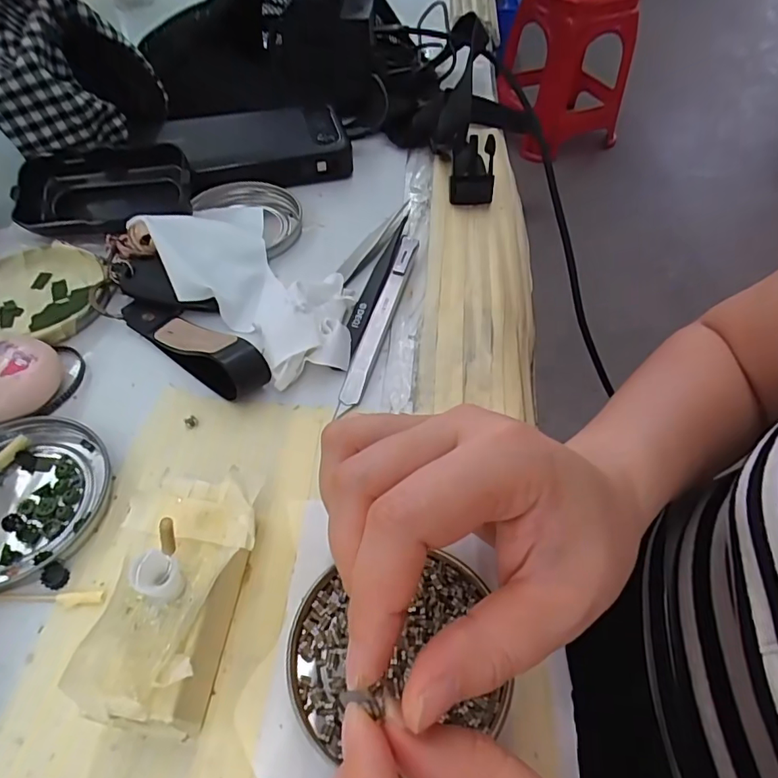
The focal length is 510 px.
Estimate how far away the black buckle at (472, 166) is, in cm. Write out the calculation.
Edges: (473, 133), (469, 206)
Real span parallel to the image plane ≈ 4.9 cm
Span in the image = √((473 − 469)² + (206 − 133)²) = 73 px
Depth = focal length × real span / span in the image = 510 × 4.9 / 73 = 34.2 cm
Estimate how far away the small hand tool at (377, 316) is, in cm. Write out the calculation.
Edges: (412, 238), (341, 416)
Real span parallel to the image plane ≈ 11.0 cm
Span in the image = √((412 − 341)² + (416 − 238)²) = 192 px
Depth = focal length × real span / span in the image = 510 × 11.0 / 192 = 29.2 cm
